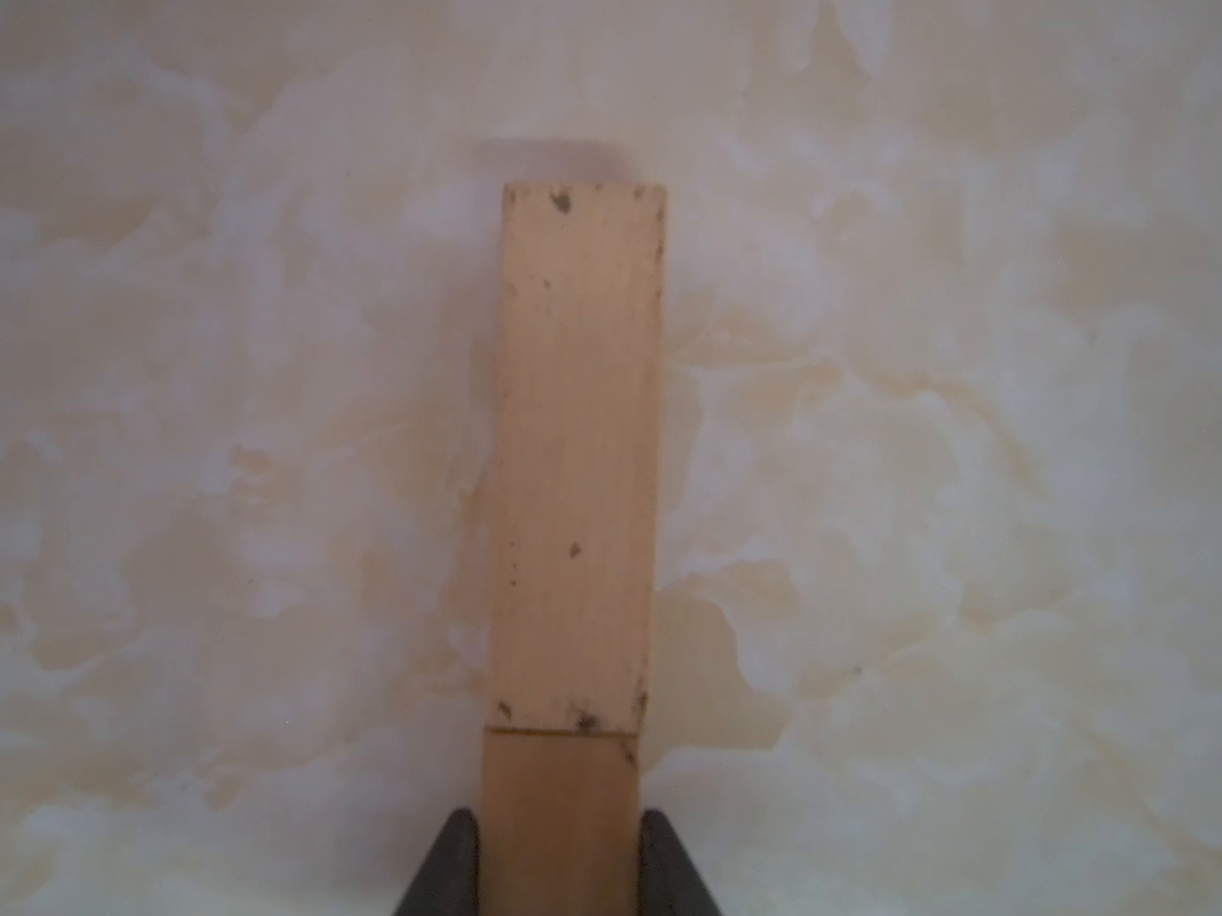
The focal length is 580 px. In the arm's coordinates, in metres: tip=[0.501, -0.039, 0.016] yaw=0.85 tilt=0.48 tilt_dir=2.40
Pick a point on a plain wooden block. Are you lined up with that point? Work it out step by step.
Plain wooden block: pixel (560, 782)
Spot straight below the gripper: (559, 837)
Gap right in the image ~ 0.000 m
Gap up in the image ~ 0.015 m
Image right, in the arm's axes = (cos(yaw), sin(yaw)) = (cos(0.85), sin(0.85)) = (0.660, 0.751)
Image up, in the arm's axes = (-sin(yaw), cos(yaw)) = (-0.751, 0.660)
Move = gap right * image right + gap up * image up = 0.000 * (0.660, 0.751) + 0.015 * (-0.751, 0.660) = (-0.011, 0.010) m
New position = tip + move = (0.501, -0.039) + (-0.011, 0.010) = (0.490, -0.029) m
Distance to move = sqrt((-0.011)**2 + 0.010**2) = 0.015 m
Lined up (within 0.02 m)? 0.015 < 0.02, so yes
